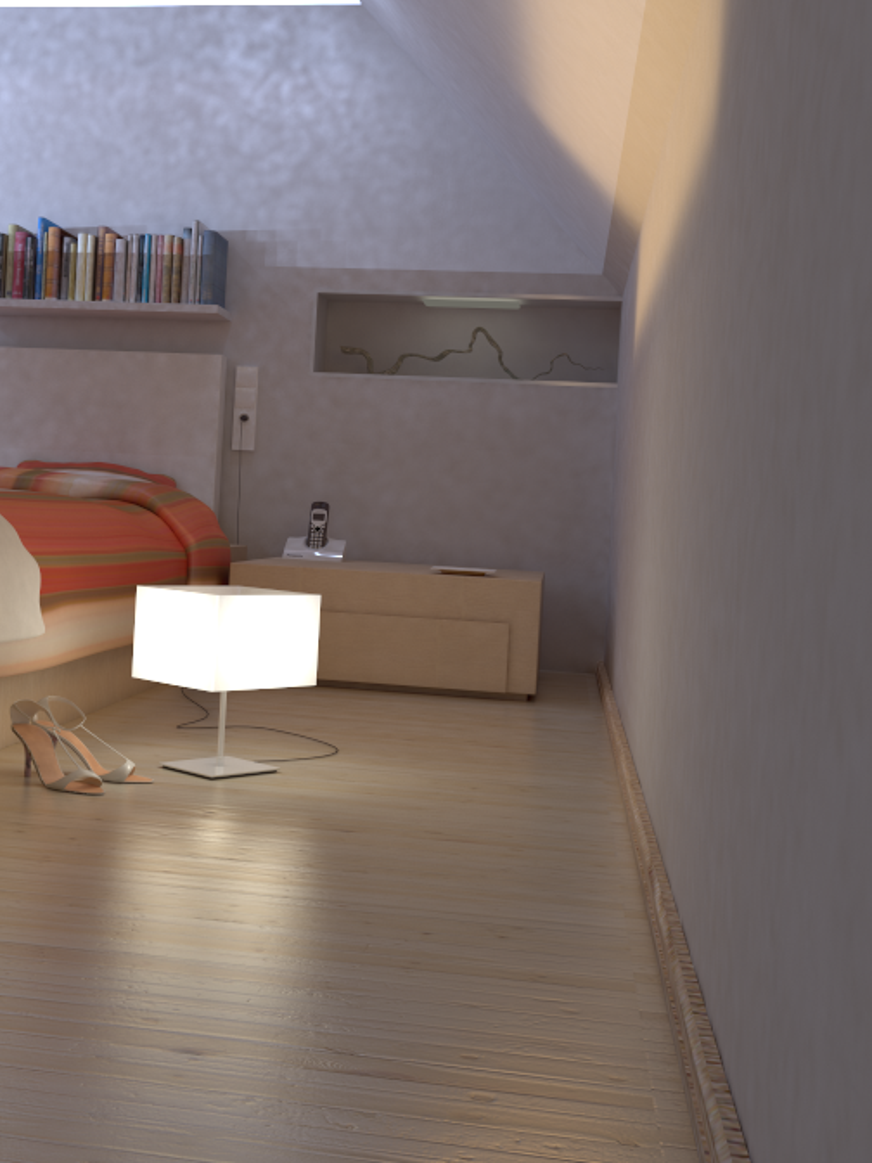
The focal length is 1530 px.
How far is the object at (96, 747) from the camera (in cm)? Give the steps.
Edge pixels: (43, 697), (129, 783)
Physical span ≈ 21.5 cm
Span in pixels = √((129 - 43)² + (783 - 697)²) = 122 px
Distance = focal length × physical span / span in pixels = 1530 × 21.5 / 122 = 269.6 cm
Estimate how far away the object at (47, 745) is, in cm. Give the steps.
Edge pixels: (16, 701), (91, 794)
Physical span ≈ 20.3 cm
Span in pixels = √((91 - 16)² + (794 - 701)²) = 119 px
Distance = focal length × physical span / span in pixels = 1530 × 20.3 / 119 = 261.0 cm
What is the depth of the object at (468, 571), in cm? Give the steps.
Edge pixels: (432, 569), (496, 573)
Physical span ≈ 18.4 cm
Span in pixels = √((496 - 432)² + (573 - 569)²) = 64 px
Distance = focal length × physical span / span in pixels = 1530 × 18.4 / 64 = 439.9 cm
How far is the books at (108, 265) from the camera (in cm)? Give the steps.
Edge pixels: (112, 230), (106, 300)
Physical span ≈ 23.8 cm
Span in pixels = √((112 - 106)² + (300 - 230)²) = 70 px
Distance = focal length × physical span / span in pixels = 1530 × 23.8 / 70 = 520.2 cm
